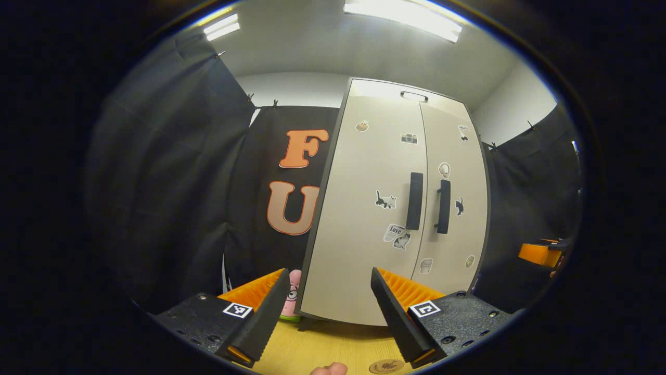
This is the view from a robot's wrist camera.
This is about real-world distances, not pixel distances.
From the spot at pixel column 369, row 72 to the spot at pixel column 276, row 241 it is 205.5 cm.
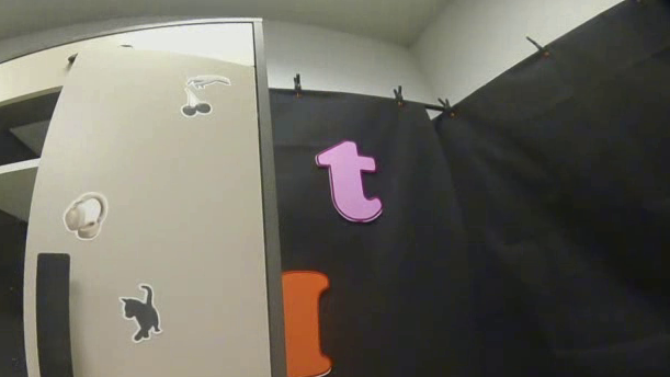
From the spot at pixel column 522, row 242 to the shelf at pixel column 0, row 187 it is 123.8 cm.
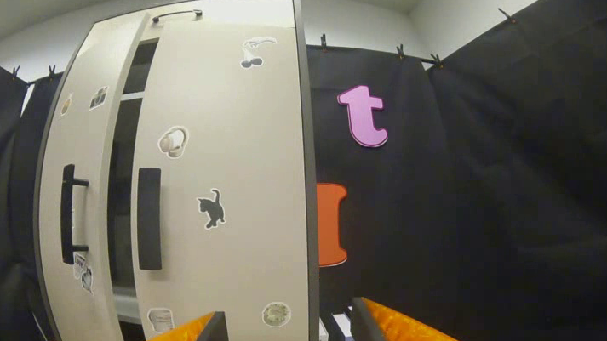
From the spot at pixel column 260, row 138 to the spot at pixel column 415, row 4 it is 239.2 cm.
